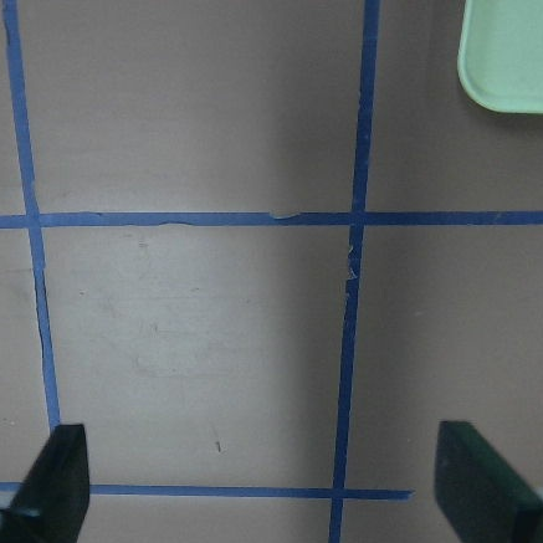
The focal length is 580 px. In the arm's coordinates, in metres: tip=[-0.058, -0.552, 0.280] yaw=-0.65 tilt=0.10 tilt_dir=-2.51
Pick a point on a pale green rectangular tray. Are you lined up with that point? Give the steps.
Pale green rectangular tray: pixel (533, 55)
Spot straight below the gripper: (253, 235)
Gap right in the image ~ 0.186 m
Gap up in the image ~ 0.120 m
Image right, in the arm's axes = (cos(yaw), sin(yaw)) = (cos(-0.65), sin(-0.65)) = (0.796, -0.605)
Image up, in the arm's axes = (-sin(yaw), cos(yaw)) = (0.605, 0.796)
Move = gap right * image right + gap up * image up = 0.186 * (0.796, -0.605) + 0.120 * (0.605, 0.796) = (0.221, -0.017) m
Target = tip + move = (-0.058, -0.552) + (0.221, -0.017) = (0.163, -0.569) m
Distance to move = sqrt(0.221**2 + (-0.017)**2) = 0.222 m
Lined up (within 0.02 m)? 0.222 >= 0.02, so no
